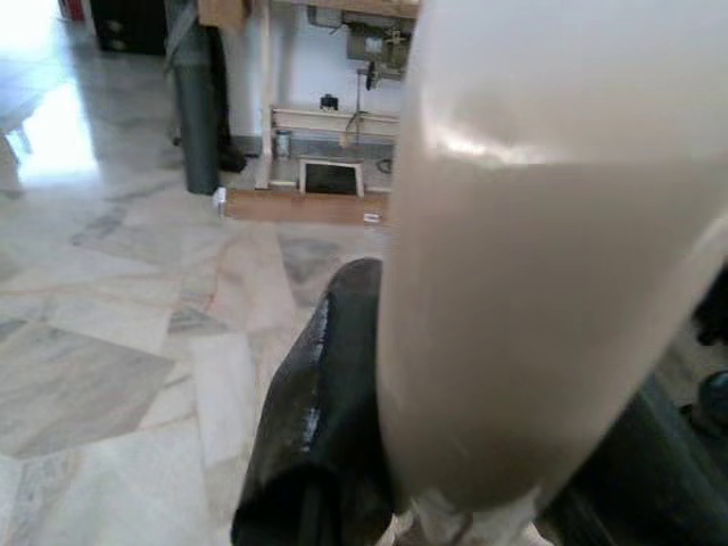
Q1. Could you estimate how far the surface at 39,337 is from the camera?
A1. 1.084 m

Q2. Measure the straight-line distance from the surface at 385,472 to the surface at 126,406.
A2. 1.054 m

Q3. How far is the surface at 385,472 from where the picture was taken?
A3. 0.068 m

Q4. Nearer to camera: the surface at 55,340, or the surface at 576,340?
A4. the surface at 576,340

